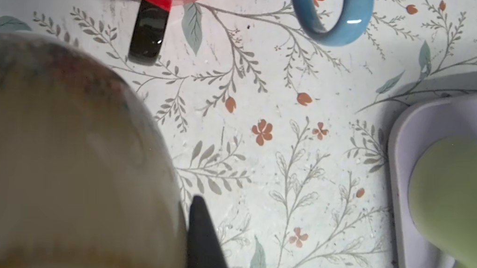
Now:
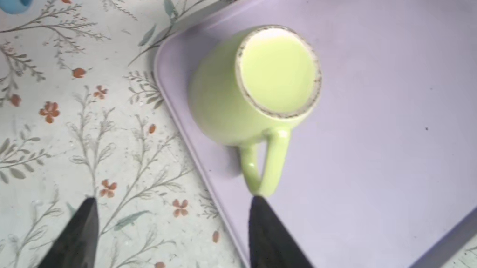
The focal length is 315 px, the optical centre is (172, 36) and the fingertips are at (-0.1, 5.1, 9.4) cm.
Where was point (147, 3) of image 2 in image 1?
[403, 41]
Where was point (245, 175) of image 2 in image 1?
out of view
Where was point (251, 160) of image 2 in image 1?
out of view
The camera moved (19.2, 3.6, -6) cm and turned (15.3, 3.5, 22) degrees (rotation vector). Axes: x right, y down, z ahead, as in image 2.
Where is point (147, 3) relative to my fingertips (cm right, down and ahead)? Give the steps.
In image 1: (403, 41)
Lens distortion: small
Without the rotation = (403, 41) rotated by (-15.3, -3.5, -22) degrees = (377, 41)
Shift in x = 377 − 147 = 230 px
Pixels from centre = 377 − 172 = 205 px
Depth = (focal length × move right − pixels from centre × move ahead) / shift = (315 × 19.2 − 205 × (-6)) / 230 = (6048 − (-1230)) / 230 = 7278 / 230 = 31.6 cm
Right of the camera = (x − centre x) × depth / focal length = (147 − 172) × 31.6 / 315 = -2.5 cm
Down from the camera = (y − centre y) × depth / focal length = (3 − 36) × 31.6 / 315 = -3.3 cm
Offset = (right, down, depth) − fingertips = (-2.5, -3.3, 31.6) − (-0.1, 5.1, 9.4) = (-2.4, -8.4, 22.2) cm
Between the fingers? no
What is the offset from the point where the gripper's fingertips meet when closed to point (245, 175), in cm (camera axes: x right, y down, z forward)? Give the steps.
In image 1: out of view, so can't triangulate
Depth by eye ≈ 26.0 cm
Right of the camera ≈ 6.0 cm
Down from the camera ≈ 10.8 cm
Offset = (right, down, depth) − fingertips = (6.0, 10.8, 26.0) − (-0.1, 5.1, 9.4) = (6.1, 5.7, 16.6) cm
Between the fingers? no
